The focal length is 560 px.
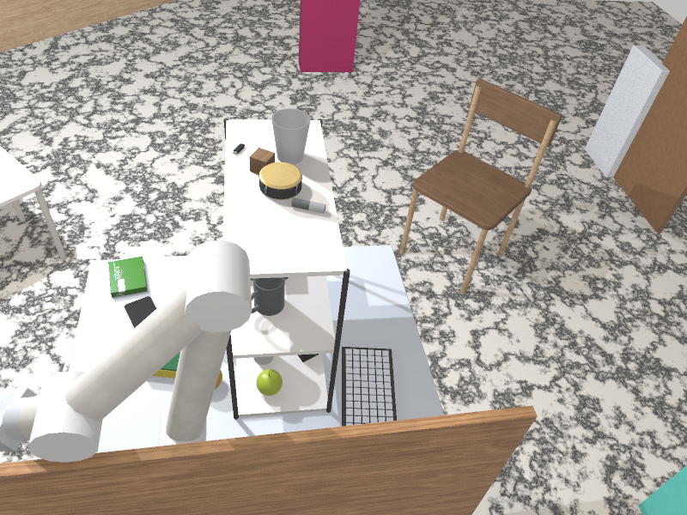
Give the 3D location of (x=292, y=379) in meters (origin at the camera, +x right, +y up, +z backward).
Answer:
(-0.125, -0.301, -1.384)

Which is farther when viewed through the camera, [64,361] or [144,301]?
[64,361]

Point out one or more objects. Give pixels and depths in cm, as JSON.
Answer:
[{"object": "cube", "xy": [260, 160], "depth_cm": 113.9}, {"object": "box", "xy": [127, 276], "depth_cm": 155.7}, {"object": "mug", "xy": [269, 298], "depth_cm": 117.3}, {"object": "battery", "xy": [308, 205], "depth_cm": 108.8}]

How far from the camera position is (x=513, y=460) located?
7.233 ft

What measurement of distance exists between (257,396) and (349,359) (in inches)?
9.79

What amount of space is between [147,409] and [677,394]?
7.456ft

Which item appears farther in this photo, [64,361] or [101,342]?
[64,361]

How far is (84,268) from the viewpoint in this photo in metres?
2.703

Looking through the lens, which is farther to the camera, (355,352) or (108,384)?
(355,352)

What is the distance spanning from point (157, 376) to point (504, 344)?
1717 mm

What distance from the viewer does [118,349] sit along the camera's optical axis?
0.780m

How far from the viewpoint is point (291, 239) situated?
1.041 meters

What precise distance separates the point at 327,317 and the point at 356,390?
0.828 feet

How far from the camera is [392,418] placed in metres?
1.328

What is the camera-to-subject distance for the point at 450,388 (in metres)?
2.409

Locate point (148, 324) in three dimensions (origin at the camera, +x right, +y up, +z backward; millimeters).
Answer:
(-269, -92, -777)

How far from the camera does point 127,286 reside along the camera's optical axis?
1534mm

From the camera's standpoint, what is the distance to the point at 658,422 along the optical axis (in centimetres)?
237.8
